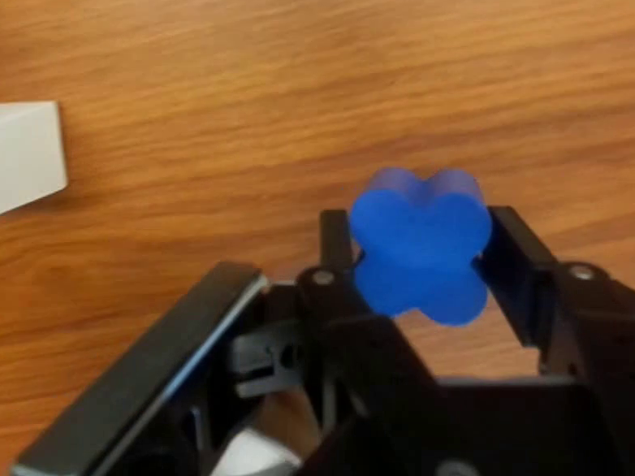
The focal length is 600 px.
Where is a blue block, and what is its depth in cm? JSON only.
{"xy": [422, 240], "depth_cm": 16.6}
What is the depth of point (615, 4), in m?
0.239
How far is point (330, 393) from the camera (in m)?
0.105
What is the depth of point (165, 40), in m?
0.241
